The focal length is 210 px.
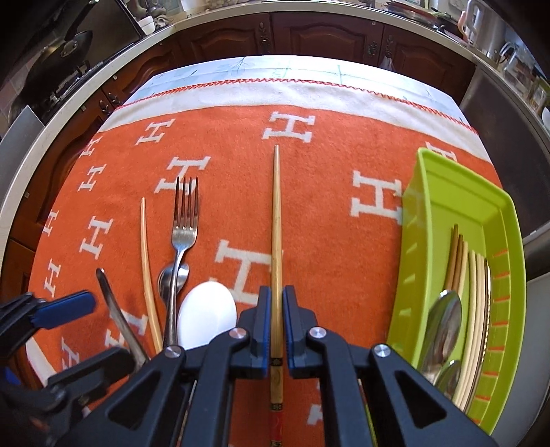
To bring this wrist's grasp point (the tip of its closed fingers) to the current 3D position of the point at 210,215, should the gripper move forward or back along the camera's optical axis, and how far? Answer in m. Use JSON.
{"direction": "forward", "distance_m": 0.028}

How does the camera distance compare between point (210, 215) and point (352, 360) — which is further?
point (210, 215)

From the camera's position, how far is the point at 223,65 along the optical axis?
0.286m

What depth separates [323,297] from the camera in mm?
128

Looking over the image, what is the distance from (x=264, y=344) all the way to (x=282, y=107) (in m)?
0.225

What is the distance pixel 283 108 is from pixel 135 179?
0.178m

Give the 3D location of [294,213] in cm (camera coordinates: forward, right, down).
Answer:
(15.2, 1.3, -1.7)

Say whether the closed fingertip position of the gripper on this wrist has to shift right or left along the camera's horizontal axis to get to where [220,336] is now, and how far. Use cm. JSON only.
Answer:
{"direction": "left", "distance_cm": 2.3}

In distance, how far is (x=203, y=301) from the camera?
0.403ft

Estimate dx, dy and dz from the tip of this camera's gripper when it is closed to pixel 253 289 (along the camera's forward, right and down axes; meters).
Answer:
(0.005, -0.016, -0.002)

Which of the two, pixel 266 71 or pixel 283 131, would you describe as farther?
pixel 266 71

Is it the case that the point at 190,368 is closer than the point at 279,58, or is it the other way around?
the point at 190,368

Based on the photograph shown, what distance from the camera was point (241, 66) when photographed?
0.894 feet

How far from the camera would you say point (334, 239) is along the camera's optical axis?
0.466ft

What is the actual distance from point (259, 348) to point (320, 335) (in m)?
0.026

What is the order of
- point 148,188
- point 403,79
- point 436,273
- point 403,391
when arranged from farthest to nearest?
point 403,79
point 148,188
point 436,273
point 403,391

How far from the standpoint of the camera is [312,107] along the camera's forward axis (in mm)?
200

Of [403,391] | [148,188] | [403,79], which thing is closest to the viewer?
[403,391]

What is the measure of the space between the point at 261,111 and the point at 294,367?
232 mm

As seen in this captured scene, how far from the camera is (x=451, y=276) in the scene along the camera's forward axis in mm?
116

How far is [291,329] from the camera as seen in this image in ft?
0.275

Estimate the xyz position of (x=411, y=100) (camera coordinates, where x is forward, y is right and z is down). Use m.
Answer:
(0.212, 0.200, -0.201)

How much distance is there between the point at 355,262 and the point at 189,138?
0.202m

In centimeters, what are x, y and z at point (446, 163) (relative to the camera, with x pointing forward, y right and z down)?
(10.9, 12.6, -5.4)

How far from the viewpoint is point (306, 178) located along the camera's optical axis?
0.533ft

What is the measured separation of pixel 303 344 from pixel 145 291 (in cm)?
12.3

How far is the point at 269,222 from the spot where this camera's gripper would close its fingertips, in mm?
51
